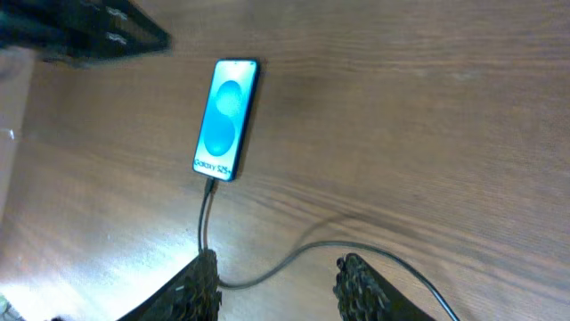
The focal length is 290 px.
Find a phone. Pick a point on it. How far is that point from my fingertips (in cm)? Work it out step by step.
Where the fingertips would meet: pixel (281, 265), depth: about 9.5 cm
Phone: pixel (236, 71), depth: about 38.1 cm
Ahead = object depth - fingertip depth = 38.1 - 9.5 = 28.6 cm
Right of the fingertips: about -6.0 cm
Down from the fingertips: about -15.0 cm
Distance = sqrt(ahead^2 + right^2 + down^2) = sqrt(28.6^2 + (-6.0)^2 + (-15.0)^2) = 32.8 cm
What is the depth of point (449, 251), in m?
0.247
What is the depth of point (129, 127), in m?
0.506
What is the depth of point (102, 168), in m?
0.533
